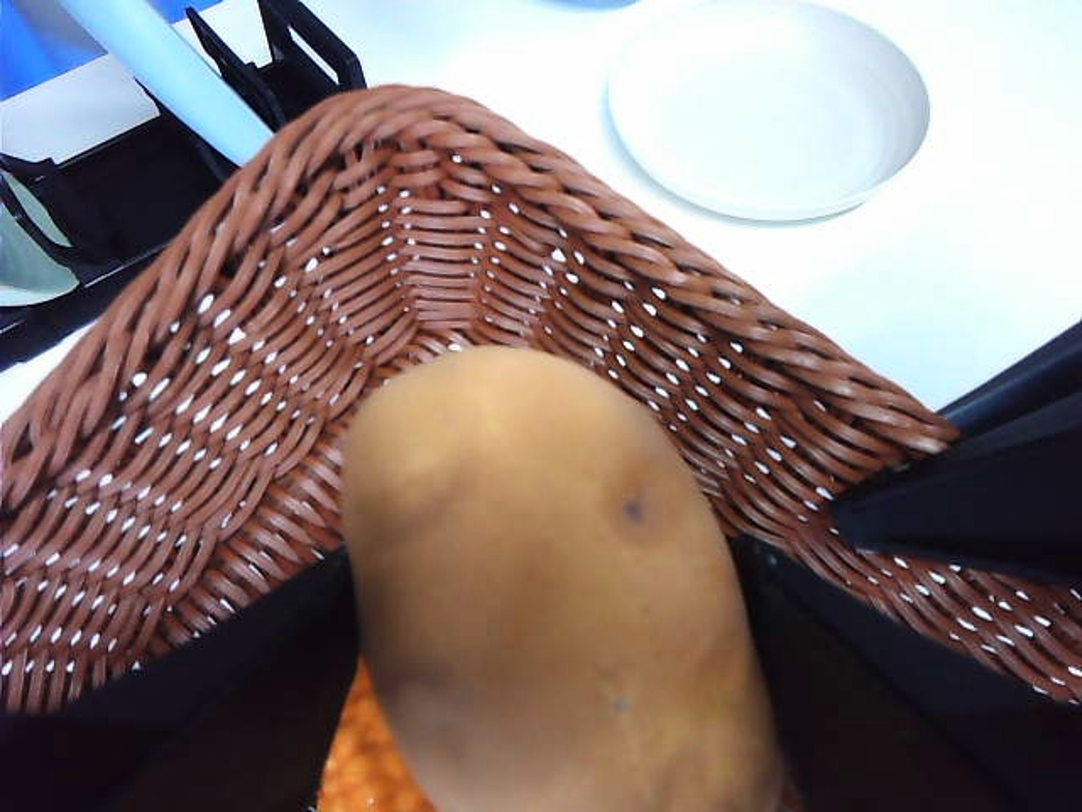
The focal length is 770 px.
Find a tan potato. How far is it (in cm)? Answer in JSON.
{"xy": [550, 577], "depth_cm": 9.5}
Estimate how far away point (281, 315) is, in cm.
24.2
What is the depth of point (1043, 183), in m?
0.487
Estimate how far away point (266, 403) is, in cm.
25.9
